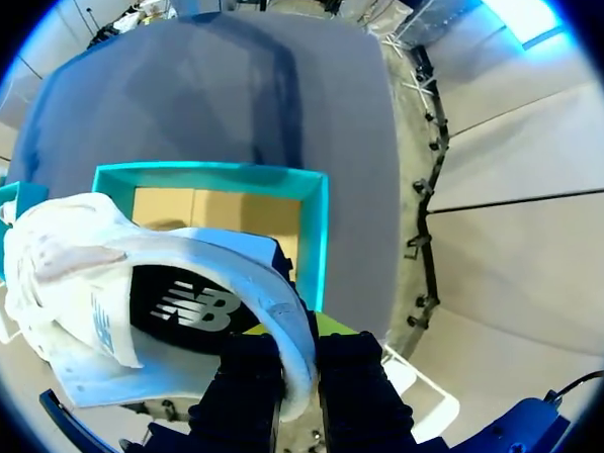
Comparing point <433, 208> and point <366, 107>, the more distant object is point <433, 208>.
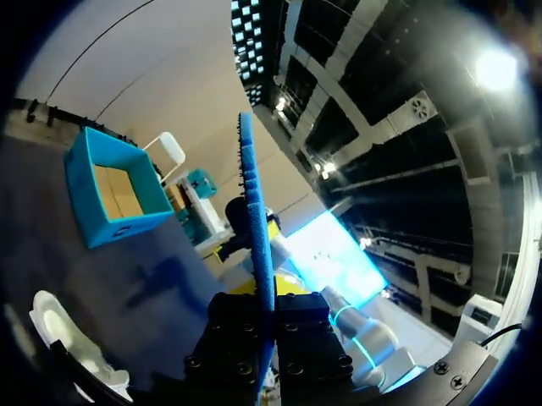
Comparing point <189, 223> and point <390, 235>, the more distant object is point <390, 235>.
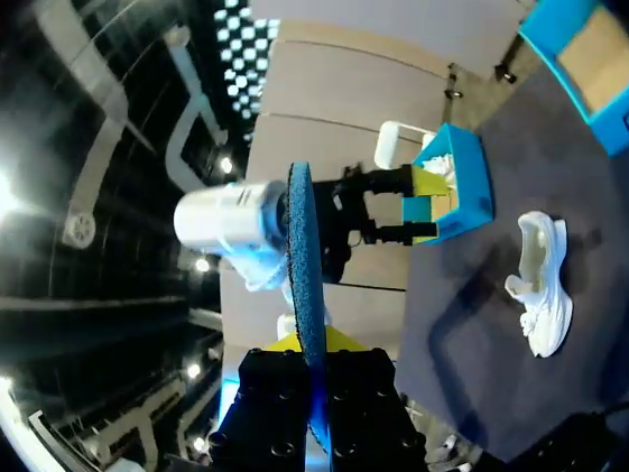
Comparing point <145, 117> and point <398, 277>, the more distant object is point <145, 117>.
